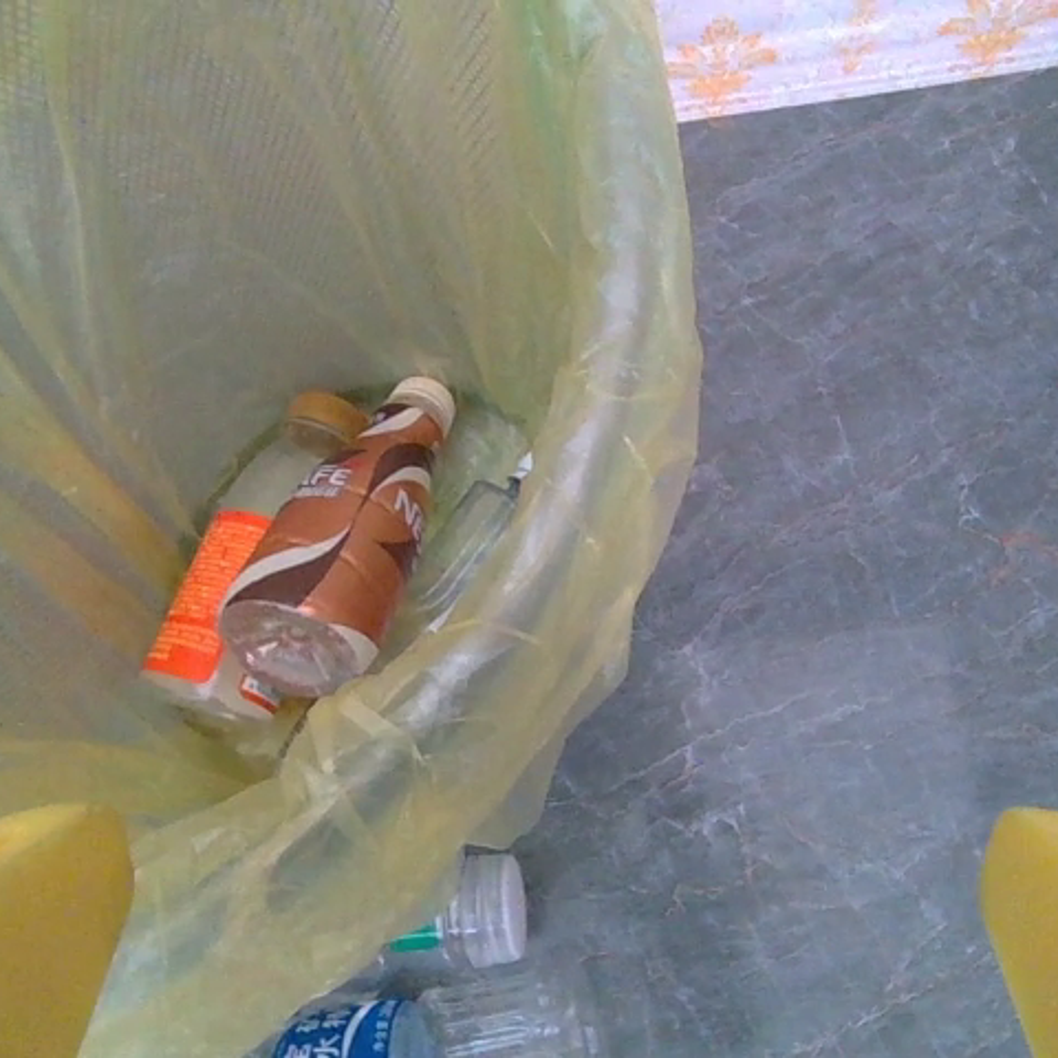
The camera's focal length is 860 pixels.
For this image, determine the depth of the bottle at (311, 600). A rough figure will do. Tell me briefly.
Depth: 30 centimeters.
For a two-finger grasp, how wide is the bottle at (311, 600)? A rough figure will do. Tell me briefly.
I'd say 5 centimeters.
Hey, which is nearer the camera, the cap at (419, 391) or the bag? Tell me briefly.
The bag is closer.
